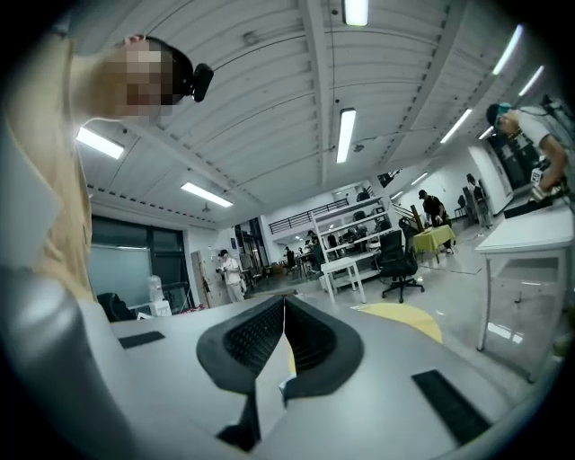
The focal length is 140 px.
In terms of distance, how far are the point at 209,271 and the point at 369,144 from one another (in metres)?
5.07

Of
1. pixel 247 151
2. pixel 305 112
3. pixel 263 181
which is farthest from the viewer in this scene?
pixel 263 181

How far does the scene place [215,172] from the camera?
88.81 inches

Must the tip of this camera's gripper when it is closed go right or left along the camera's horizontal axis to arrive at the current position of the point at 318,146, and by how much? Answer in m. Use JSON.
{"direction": "right", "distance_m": 0.659}

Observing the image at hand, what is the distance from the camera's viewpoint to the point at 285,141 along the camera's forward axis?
7.007 feet

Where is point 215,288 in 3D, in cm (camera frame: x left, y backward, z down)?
(186.9, -317.9, 162.4)

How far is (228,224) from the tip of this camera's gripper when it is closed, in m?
4.95

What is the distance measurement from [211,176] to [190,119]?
1.05 metres

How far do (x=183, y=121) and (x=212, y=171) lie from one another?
1013mm

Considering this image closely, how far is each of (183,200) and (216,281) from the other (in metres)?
2.27

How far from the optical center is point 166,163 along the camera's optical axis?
170.0 centimetres

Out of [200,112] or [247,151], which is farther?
[247,151]

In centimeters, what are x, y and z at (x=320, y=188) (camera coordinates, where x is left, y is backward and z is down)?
(-105.2, -398.5, -120.5)

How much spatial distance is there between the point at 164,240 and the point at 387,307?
4656 mm

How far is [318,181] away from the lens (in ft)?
12.54

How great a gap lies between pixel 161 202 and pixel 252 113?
9.366 ft

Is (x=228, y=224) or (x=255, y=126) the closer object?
(x=255, y=126)

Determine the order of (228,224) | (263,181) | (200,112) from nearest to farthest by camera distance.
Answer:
1. (200,112)
2. (263,181)
3. (228,224)

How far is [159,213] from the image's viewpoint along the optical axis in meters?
2.68

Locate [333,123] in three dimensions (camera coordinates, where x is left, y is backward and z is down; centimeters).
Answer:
(-82.3, -192.3, -178.9)

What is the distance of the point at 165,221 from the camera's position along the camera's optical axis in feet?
9.26

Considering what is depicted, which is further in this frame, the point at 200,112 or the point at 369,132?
the point at 369,132

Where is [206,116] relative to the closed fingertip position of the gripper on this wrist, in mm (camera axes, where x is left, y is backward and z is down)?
(1010, -1186, -1477)

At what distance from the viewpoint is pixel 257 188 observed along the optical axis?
3.37m

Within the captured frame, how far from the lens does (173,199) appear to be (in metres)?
2.60

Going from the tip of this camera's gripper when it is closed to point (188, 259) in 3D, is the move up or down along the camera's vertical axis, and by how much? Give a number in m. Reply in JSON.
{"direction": "down", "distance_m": 0.853}

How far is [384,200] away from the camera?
321.0 cm
